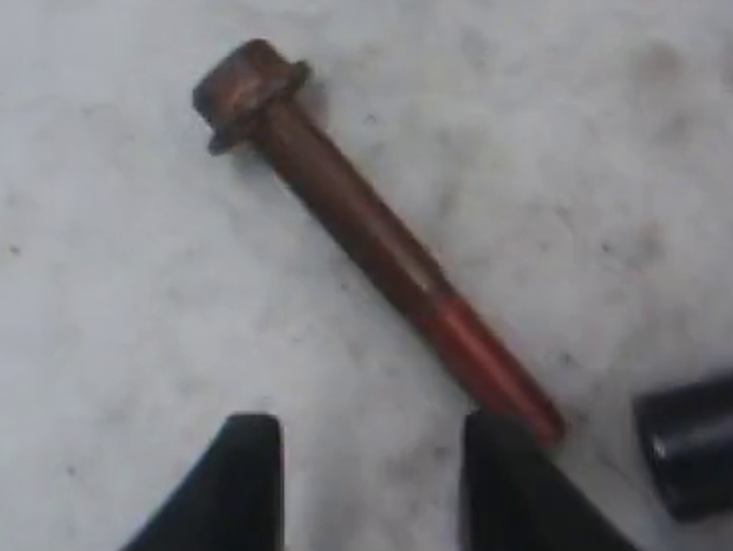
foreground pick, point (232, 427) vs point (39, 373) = point (232, 427)
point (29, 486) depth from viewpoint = 170 mm
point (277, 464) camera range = 105 mm
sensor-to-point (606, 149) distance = 155 mm
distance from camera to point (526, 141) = 157 mm
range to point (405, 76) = 158 mm
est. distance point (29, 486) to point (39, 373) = 19 mm
